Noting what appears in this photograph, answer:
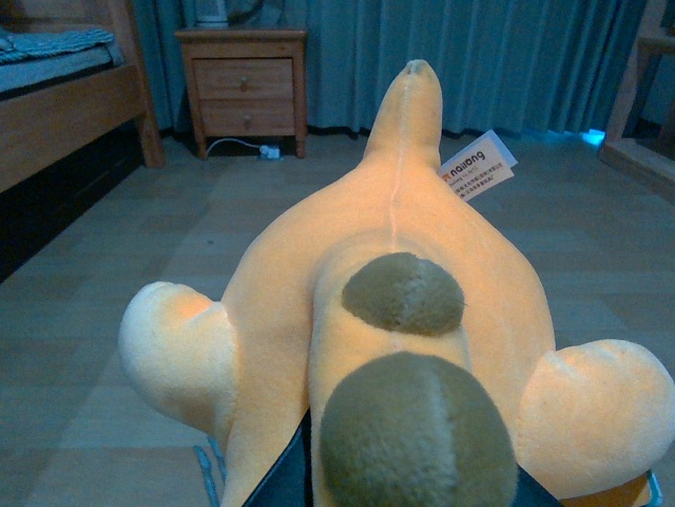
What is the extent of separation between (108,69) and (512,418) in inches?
66.63

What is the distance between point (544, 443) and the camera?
0.366 feet

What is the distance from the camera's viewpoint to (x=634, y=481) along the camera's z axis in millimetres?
143

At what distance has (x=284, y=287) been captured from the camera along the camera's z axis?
11.9 centimetres

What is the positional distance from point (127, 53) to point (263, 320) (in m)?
1.708

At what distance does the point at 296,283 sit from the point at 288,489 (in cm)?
5.9

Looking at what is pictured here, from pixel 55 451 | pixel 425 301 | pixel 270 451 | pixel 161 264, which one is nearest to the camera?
pixel 425 301

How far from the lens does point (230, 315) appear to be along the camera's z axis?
0.131m

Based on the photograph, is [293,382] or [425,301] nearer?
[425,301]

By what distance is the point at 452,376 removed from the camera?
61 mm

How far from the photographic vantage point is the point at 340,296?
2.96 inches

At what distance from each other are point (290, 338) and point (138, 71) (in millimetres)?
1708

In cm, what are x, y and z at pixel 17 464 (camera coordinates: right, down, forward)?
(-50.1, 32.2, 65.2)

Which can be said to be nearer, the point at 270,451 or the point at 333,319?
the point at 333,319

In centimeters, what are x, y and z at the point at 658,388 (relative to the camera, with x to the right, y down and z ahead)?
(8.6, 3.5, 11.1)

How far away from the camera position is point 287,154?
1.734m

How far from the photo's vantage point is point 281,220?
0.146m

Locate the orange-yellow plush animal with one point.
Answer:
(390, 255)
